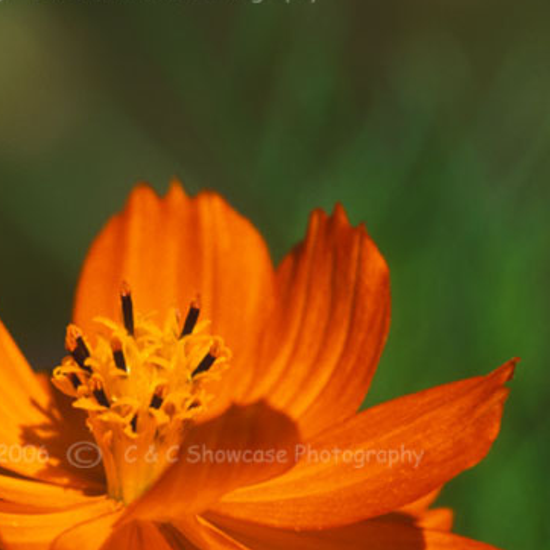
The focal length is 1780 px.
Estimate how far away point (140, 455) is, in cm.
13.8
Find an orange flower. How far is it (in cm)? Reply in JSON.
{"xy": [158, 496], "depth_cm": 12.2}
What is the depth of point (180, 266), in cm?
15.4
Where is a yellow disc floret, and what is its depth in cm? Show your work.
Pixel: (140, 388)
Endpoints: (111, 496), (170, 310)
Apparent size = sqrt((170 - 111)^2 + (496 - 310)^2) = 195 px
Real size: about 1.5 cm
Distance = focal length * real size / apparent size = 1780 * 1.5 / 195 = 13.7 cm
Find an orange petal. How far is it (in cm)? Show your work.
Pixel: (380, 456)
Endpoints: (219, 514), (505, 398)
Apparent size = sqrt((505 - 219)^2 + (514 - 398)^2) = 309 px
Real size: about 2.2 cm
Distance = focal length * real size / apparent size = 1780 * 2.2 / 309 = 12.7 cm
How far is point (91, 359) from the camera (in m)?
0.141
